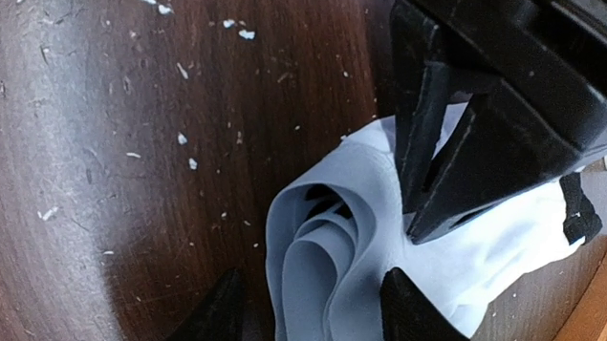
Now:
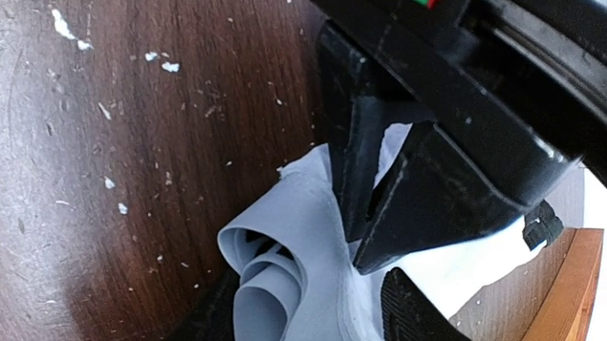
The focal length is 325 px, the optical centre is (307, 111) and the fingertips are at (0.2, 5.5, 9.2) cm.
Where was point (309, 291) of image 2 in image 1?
[363, 252]
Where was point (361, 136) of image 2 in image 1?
[430, 98]
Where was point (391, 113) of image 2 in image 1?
[457, 79]
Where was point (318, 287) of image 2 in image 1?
[371, 251]
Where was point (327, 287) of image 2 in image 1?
[379, 253]
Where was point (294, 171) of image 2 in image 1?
[357, 139]
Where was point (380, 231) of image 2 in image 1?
[442, 192]
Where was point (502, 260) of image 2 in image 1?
[543, 251]
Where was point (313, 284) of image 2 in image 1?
[367, 246]
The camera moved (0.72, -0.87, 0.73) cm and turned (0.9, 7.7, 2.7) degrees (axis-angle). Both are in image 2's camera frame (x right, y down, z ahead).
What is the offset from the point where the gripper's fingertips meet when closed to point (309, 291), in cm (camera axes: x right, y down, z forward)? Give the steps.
Same point in image 1: (363, 252)
Lens distortion: too large to triangulate
Estimated depth ≈ 8.4 cm
Right of the camera ≈ 0.1 cm
Down from the camera ≈ 5.2 cm
Offset = (right, down, depth) - fingertips = (0.1, 5.2, 8.4) - (0.2, 5.5, 9.2) = (-0.1, -0.3, -0.8) cm
Would closing now pinch that exact spot? yes
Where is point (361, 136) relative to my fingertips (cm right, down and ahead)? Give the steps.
Same point in image 1: (430, 98)
Lens distortion: small
With the camera's turn undone = (430, 98) rotated by (-0.9, -7.7, -2.7) degrees = (382, 99)
Parallax in y = 99 - 136 = -37 px
Pixels from centre = 99 - 111 = -12 px
Depth = (focal length × move down - pixels from centre × move ahead) / parallax = (325 × (-0.87) - (-12) × 0.73) / (-37) = (-282.75 - (-8.76)) / (-37) = -273.99 / (-37) = 7.4 cm
Right of the camera = (x - centre x) × depth / focal length = (361 - 307) × 7.4 / 325 = 1.2 cm
Down from the camera = (y - centre y) × depth / focal length = (136 - 111) × 7.4 / 325 = 0.6 cm
Offset = (right, down, depth) - fingertips = (1.2, 0.6, 7.4) - (0.2, 5.5, 9.2) = (1.0, -4.9, -1.8) cm
Would closing now pinch that exact spot? no
